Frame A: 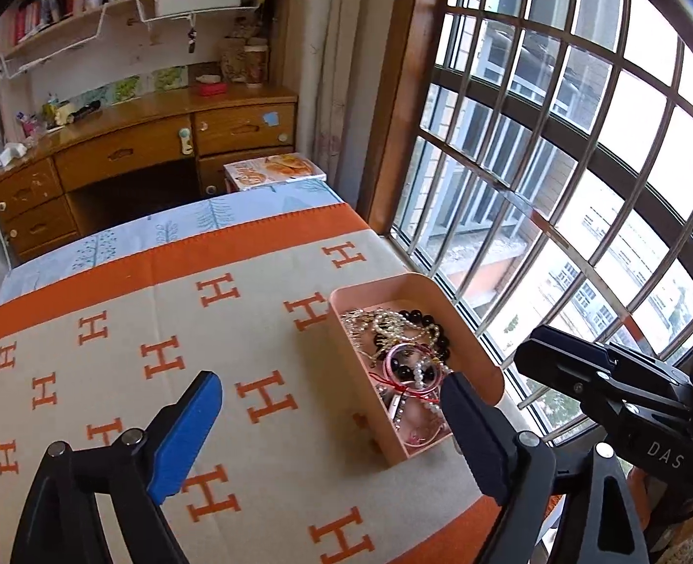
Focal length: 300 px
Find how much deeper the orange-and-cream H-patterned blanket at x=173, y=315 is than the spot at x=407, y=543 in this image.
Approximately 0.122 meters.
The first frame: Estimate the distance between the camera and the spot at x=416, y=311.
Around 0.342 meters.
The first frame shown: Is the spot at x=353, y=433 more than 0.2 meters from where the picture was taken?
Yes
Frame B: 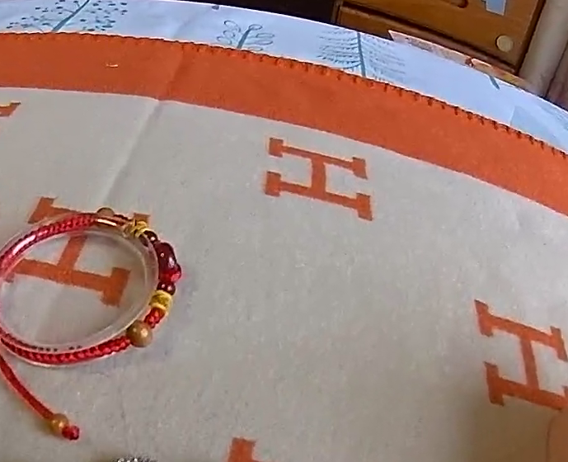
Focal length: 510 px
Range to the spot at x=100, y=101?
The camera is 0.241 meters from the spot at x=100, y=101.
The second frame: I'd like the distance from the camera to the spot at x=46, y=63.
Somewhere near 0.267 meters.
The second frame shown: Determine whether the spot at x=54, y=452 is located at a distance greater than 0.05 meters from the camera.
Yes
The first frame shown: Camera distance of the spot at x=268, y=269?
Close to 0.375 meters.
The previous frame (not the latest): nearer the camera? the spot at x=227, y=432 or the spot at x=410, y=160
The spot at x=227, y=432 is nearer the lens.
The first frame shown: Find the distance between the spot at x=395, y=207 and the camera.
I'd estimate 0.988 meters.
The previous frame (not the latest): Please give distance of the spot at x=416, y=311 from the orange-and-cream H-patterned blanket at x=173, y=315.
I get 0.283 meters.
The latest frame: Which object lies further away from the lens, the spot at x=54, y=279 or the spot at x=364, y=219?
The spot at x=364, y=219, it's more distant.
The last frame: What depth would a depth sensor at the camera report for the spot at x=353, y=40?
It's roughly 0.368 meters from the lens.
